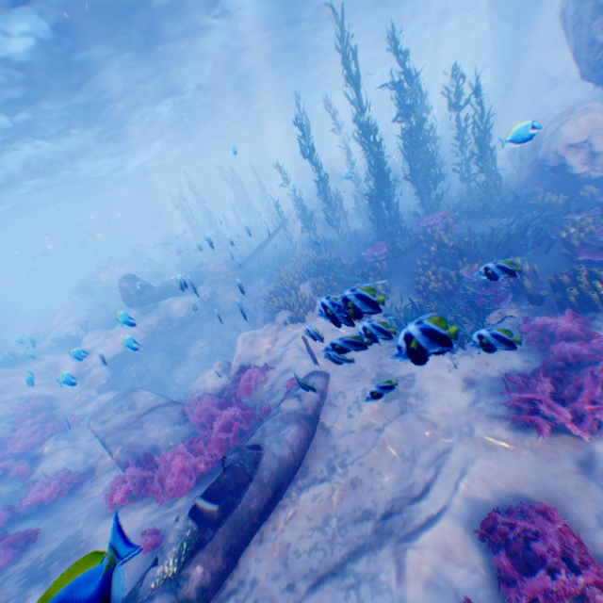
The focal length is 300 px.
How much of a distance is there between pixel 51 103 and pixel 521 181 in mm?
22854

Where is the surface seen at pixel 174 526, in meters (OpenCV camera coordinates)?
(-1.87, 3.31, 4.44)

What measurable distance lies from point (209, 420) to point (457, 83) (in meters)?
14.0

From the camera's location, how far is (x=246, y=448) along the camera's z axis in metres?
5.56

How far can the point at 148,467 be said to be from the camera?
6926mm

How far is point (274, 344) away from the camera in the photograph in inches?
413

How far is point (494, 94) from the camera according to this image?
2961cm

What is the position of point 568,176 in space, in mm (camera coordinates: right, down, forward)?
(8866, -4144, 10008)

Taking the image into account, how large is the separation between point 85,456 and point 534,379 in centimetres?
1335

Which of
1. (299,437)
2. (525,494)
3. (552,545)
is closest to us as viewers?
(552,545)

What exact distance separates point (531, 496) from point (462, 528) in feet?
3.61

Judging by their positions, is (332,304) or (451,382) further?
(451,382)

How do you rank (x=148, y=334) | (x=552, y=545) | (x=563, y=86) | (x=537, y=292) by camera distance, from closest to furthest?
(x=552, y=545), (x=537, y=292), (x=148, y=334), (x=563, y=86)

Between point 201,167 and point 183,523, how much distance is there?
69.9 metres

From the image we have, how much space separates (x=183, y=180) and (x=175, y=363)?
66.9 m

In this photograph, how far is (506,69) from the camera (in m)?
25.3

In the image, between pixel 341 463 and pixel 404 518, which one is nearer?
pixel 404 518

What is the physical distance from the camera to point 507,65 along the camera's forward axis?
24.9 m

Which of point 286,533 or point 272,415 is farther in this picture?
point 272,415

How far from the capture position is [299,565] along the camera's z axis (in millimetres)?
4426

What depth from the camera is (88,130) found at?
21047 mm

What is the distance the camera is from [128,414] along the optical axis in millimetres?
9195

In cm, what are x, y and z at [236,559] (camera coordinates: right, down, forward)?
(-100, 400, 468)
